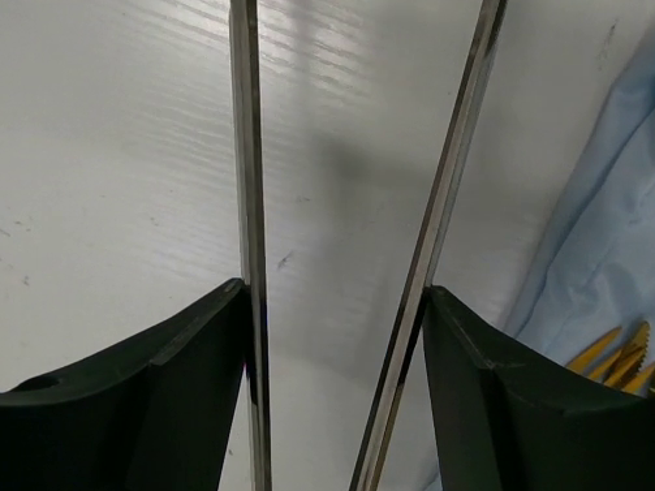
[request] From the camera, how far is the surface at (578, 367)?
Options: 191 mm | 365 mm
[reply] 191 mm
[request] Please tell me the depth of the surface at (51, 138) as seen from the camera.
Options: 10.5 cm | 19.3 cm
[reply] 19.3 cm
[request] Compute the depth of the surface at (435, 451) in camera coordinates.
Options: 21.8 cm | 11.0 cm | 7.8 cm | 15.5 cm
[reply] 21.8 cm
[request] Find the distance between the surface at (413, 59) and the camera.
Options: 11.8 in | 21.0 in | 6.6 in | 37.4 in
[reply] 6.6 in
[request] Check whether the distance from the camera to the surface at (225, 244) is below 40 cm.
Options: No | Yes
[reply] Yes
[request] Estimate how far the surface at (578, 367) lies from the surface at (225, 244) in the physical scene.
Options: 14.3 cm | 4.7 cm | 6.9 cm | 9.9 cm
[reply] 14.3 cm
